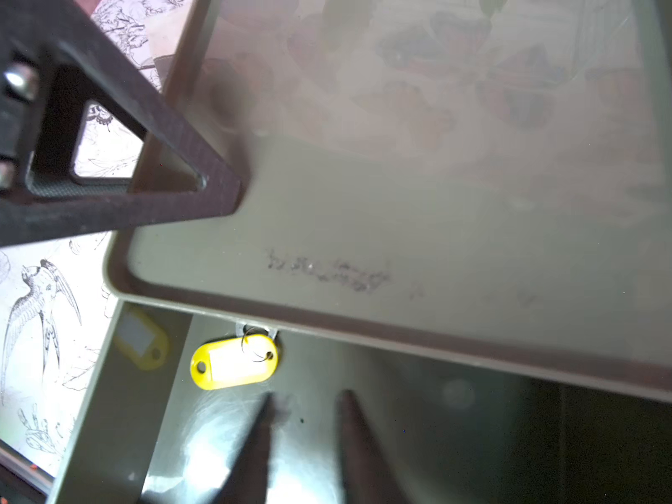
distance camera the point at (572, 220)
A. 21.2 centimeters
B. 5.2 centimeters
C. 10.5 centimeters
C
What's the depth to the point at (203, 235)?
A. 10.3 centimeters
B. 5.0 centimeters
A
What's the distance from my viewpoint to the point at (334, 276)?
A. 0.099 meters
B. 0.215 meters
A
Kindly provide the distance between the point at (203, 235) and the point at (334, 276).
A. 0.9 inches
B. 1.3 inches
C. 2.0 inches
C
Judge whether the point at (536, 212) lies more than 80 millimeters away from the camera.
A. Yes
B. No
A
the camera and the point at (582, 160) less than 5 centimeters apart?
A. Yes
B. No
B
